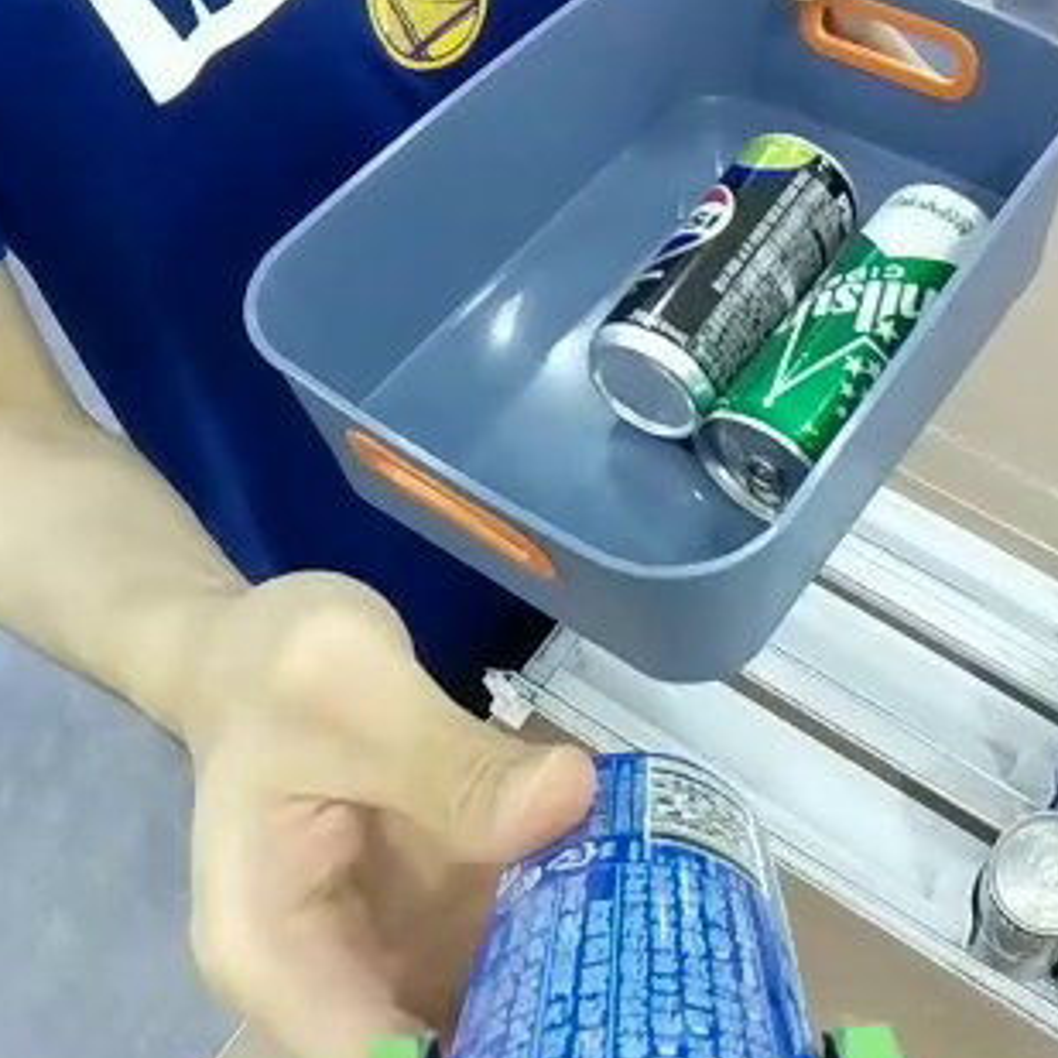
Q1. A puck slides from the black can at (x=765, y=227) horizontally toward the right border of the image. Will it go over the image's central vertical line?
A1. no

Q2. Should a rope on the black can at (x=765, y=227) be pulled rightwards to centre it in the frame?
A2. no

